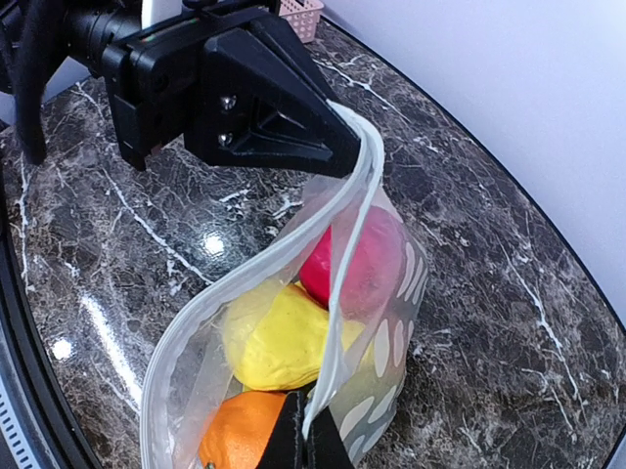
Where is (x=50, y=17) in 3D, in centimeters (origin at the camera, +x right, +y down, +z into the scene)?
(-14.6, -12.6, 12.5)

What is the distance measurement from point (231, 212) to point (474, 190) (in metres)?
0.354

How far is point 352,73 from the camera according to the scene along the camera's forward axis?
544 mm

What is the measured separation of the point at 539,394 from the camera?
336mm

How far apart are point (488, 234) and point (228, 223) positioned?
357 millimetres

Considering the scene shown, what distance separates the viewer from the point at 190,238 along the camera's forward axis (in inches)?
15.40

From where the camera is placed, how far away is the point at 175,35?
10.2 centimetres

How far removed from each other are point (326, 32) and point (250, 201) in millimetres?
428

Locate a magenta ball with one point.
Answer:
(357,256)

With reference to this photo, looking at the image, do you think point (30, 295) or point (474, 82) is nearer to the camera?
point (30, 295)

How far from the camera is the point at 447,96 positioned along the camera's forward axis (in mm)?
533

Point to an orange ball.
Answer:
(235, 445)

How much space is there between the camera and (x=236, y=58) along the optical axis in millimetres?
107

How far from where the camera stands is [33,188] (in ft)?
1.314

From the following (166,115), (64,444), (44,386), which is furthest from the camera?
(44,386)

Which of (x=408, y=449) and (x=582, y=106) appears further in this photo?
(x=582, y=106)

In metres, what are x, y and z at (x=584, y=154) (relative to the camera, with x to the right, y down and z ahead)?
(0.415, -0.119, 0.365)

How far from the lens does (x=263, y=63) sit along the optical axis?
11.2 centimetres

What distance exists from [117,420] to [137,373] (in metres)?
0.062
